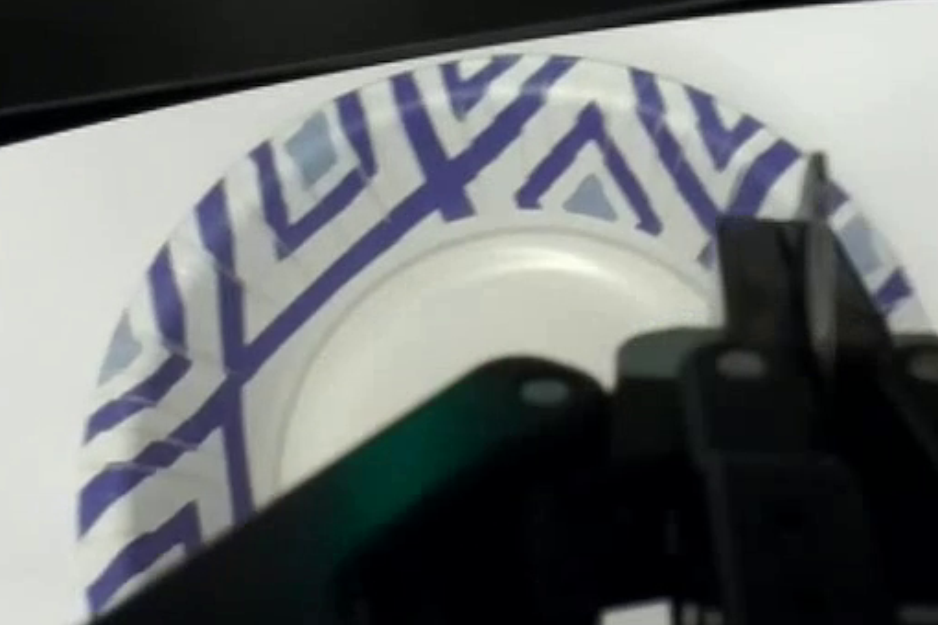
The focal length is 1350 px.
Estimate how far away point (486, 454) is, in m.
0.11
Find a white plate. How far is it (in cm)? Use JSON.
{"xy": [464, 227], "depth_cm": 27.3}
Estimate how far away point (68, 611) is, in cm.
26.1
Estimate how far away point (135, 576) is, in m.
0.23
